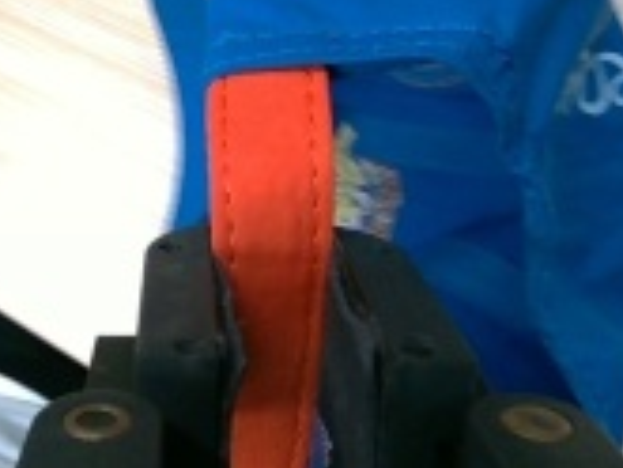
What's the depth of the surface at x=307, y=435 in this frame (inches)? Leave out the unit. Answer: 5
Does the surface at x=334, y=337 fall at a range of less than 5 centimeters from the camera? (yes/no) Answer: no
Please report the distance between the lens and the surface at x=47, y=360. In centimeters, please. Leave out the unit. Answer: 50
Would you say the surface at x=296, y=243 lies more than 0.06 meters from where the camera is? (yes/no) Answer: yes
